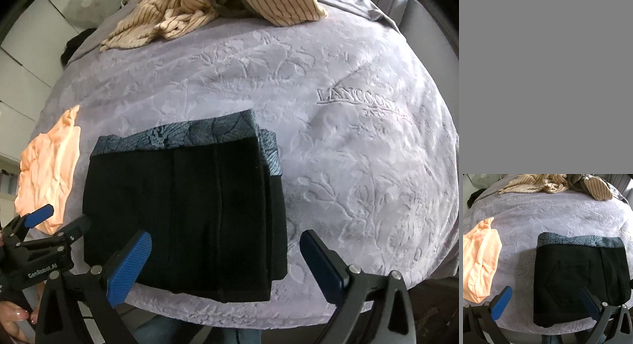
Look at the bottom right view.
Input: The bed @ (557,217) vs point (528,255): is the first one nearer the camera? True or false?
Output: false
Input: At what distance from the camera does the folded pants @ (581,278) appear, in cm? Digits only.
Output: 16.2
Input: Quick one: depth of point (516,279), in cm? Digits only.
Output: 20.5
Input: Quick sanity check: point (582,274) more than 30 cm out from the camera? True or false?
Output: false
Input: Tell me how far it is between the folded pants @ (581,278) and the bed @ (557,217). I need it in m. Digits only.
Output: 0.232
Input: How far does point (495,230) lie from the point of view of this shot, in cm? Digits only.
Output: 26.4
